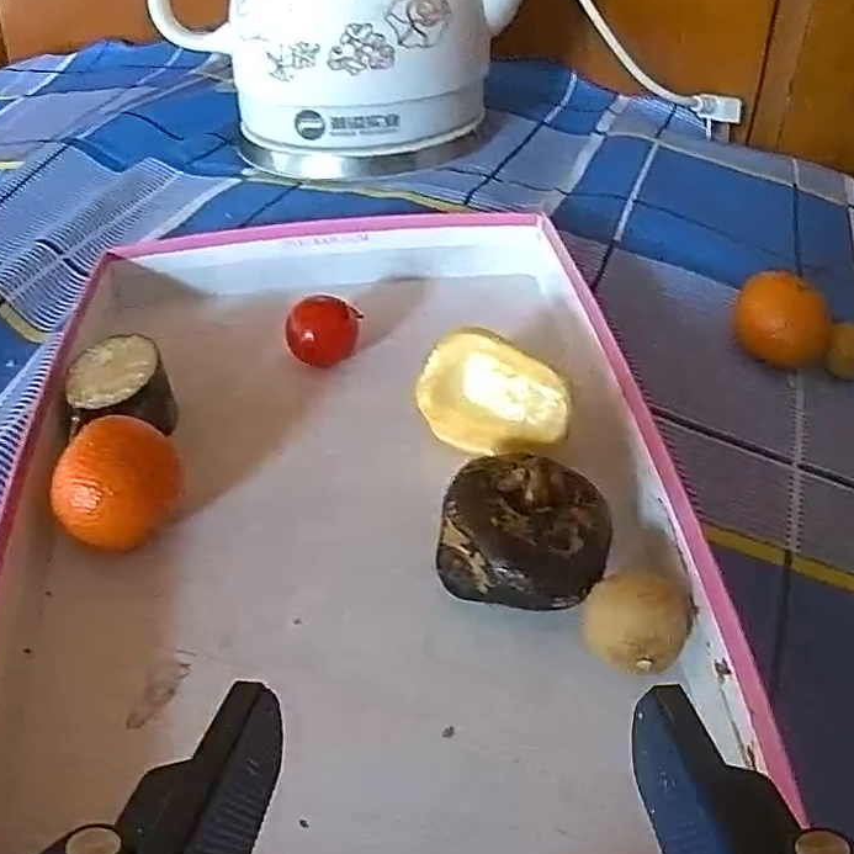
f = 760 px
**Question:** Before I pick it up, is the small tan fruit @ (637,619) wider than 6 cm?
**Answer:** No.

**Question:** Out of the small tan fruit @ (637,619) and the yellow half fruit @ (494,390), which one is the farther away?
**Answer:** The yellow half fruit.

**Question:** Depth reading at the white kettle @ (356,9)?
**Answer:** 32.0 cm.

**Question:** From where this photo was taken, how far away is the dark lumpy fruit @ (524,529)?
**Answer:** 19.5 cm.

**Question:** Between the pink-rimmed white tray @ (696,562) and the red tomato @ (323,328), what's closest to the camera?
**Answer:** The pink-rimmed white tray.

